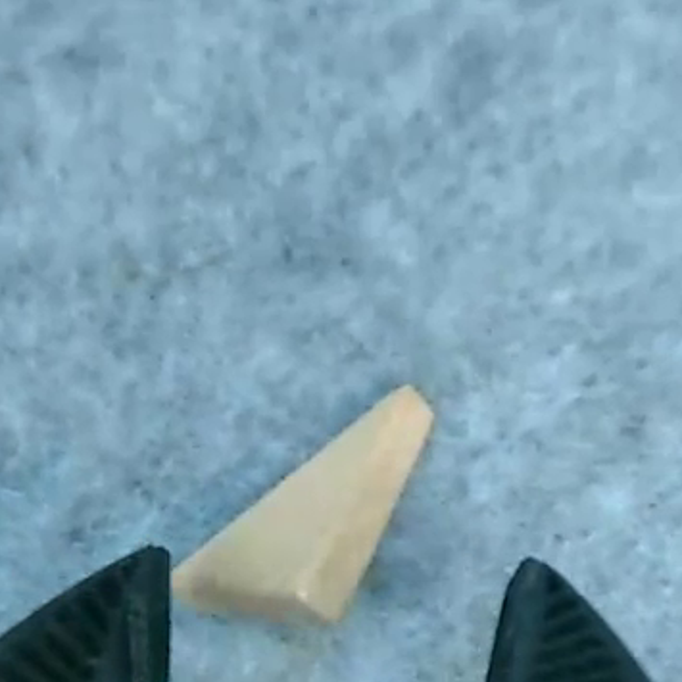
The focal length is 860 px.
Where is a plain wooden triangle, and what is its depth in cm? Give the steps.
Pixel: (317, 515)
Edges: (284, 479), (362, 575)
Apparent span = √((362 - 284)² + (575 - 479)²) = 124 px
Physical span ≈ 1.7 cm
Distance = focal length · physical span / apparent span = 860 · 1.7 / 124 = 11.8 cm
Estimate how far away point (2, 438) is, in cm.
12.7
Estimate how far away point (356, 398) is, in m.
0.123
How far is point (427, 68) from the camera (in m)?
0.105
